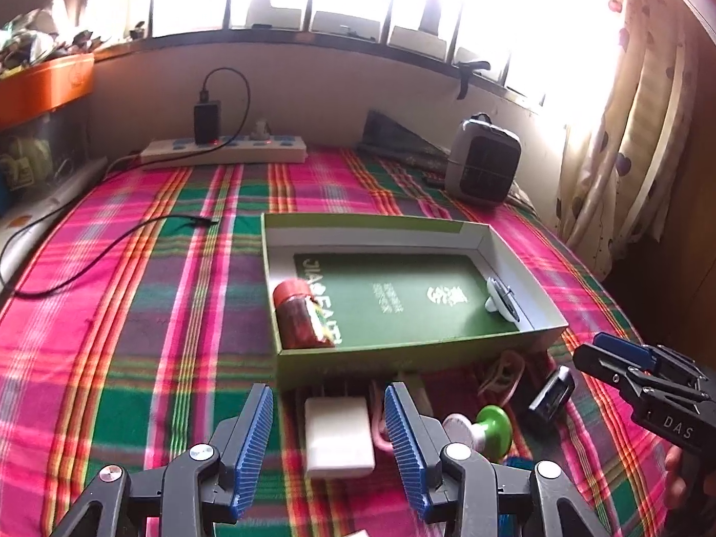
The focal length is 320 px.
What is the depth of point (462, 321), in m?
0.242
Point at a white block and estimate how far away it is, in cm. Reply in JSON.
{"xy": [338, 435], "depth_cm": 14.6}
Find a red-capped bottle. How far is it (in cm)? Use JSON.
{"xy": [299, 315], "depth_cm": 18.0}
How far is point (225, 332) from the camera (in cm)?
20.3
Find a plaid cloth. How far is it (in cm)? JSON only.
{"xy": [122, 346], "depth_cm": 18.1}
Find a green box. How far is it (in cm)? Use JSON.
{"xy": [409, 356], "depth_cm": 17.8}
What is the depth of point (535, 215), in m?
0.498
